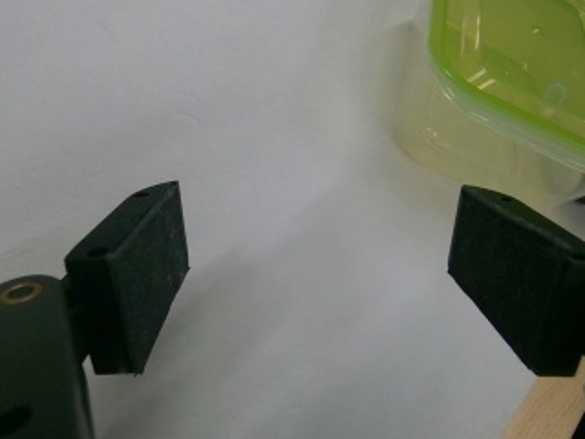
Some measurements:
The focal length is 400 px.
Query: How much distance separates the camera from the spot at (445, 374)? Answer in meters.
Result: 0.138 m.
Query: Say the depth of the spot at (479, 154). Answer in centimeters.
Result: Its depth is about 20.7 cm.
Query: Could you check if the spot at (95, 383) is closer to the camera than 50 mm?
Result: no
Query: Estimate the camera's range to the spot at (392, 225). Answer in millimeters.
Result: About 165 mm from the camera.
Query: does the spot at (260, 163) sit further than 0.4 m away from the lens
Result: no
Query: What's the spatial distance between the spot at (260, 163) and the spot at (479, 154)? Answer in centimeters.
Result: Somewhere around 12.1 cm.
